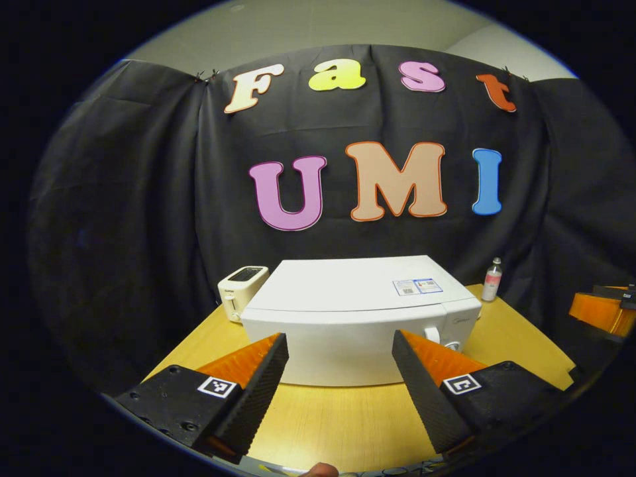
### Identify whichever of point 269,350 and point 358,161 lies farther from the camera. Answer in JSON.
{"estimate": "point 358,161"}

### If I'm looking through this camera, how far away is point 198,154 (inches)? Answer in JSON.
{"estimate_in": 31.3}

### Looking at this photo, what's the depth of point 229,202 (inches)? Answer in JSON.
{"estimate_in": 32.7}

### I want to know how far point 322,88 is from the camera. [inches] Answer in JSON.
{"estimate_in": 25.1}

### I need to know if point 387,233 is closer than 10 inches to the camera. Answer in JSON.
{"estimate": false}

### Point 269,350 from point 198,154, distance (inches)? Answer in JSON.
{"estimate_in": 39.6}

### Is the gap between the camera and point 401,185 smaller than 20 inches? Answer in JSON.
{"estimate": false}

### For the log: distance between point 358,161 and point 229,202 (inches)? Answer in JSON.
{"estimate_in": 21.6}

